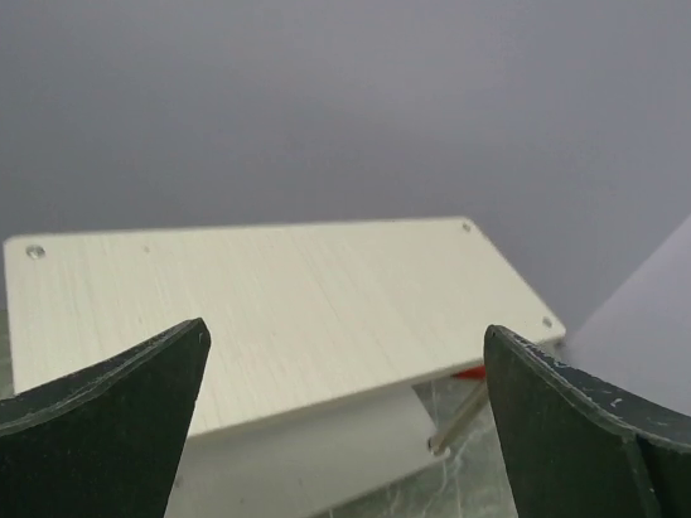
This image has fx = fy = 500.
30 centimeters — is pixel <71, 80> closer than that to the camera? No.
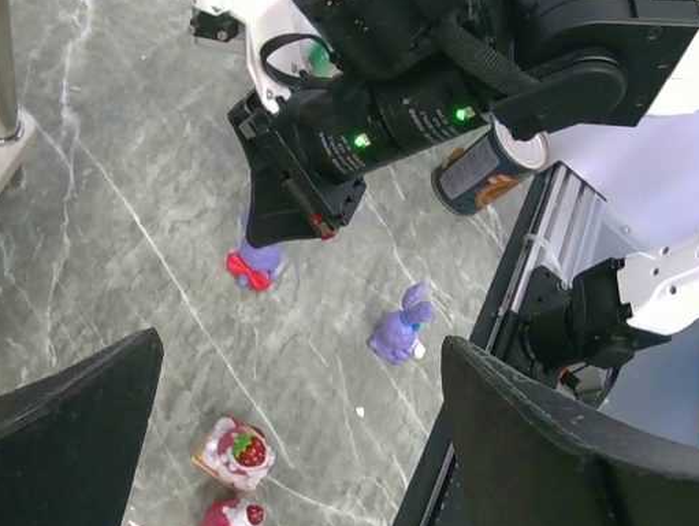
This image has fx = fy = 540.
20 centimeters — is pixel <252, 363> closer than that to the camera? No.
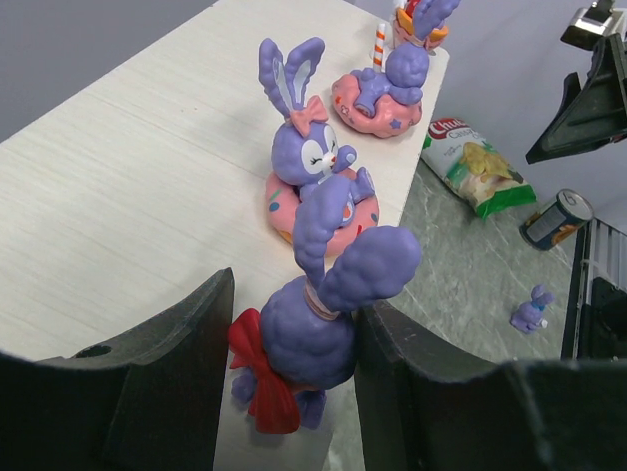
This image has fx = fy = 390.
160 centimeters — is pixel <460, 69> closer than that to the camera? Yes.
